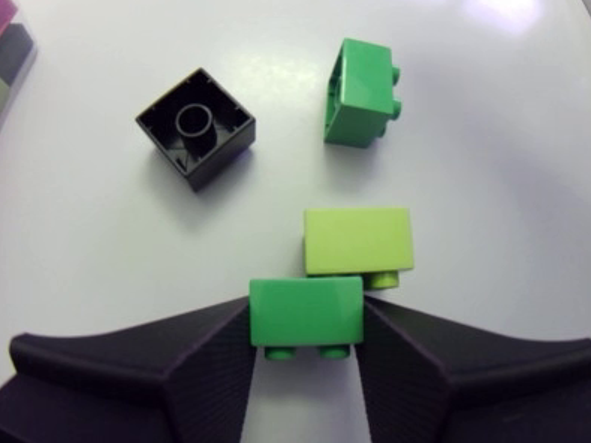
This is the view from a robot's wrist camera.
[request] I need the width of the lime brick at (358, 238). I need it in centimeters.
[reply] 1.9 cm
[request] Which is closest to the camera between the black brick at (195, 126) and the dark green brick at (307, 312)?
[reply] the dark green brick
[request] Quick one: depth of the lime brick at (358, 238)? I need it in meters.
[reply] 0.094 m
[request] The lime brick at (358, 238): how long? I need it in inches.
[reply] 1.2 in
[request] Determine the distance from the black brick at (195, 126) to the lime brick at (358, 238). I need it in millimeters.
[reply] 73 mm
